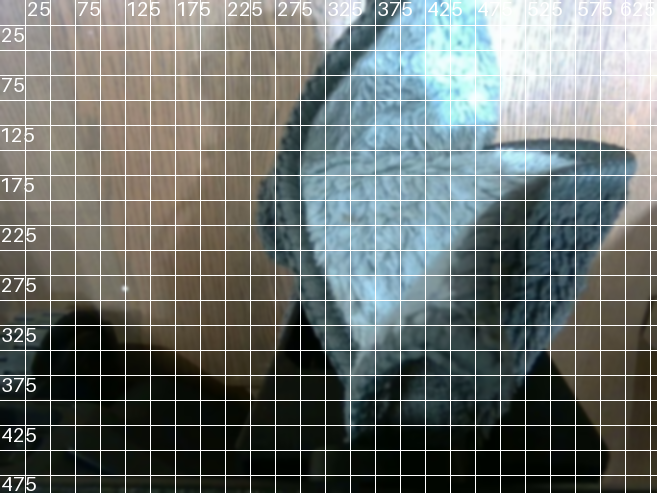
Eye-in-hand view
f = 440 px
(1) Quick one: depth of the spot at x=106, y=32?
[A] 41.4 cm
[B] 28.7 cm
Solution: A
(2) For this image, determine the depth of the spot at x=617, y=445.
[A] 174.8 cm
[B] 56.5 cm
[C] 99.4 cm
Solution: B
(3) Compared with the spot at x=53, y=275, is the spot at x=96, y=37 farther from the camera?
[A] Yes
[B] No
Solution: B
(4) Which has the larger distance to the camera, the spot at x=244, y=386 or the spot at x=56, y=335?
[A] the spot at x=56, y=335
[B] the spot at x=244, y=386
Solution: B
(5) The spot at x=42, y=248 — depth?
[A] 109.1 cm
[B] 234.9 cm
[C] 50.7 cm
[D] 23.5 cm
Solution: C
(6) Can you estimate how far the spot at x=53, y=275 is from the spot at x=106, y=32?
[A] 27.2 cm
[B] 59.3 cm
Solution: A
